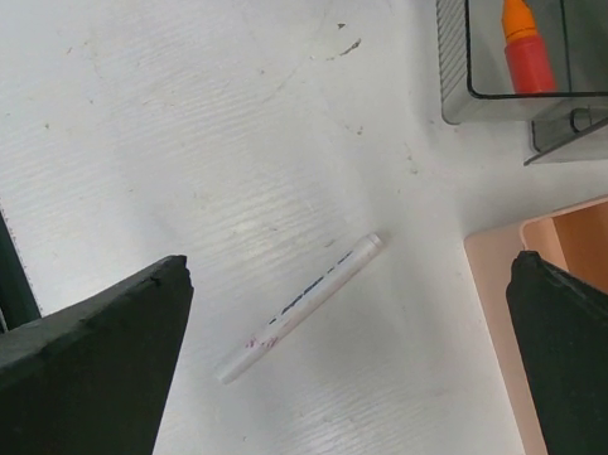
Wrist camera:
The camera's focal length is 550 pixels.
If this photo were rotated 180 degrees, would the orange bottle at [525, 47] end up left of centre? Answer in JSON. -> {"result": "yes"}
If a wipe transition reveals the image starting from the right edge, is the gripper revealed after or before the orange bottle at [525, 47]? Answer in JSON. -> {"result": "after"}
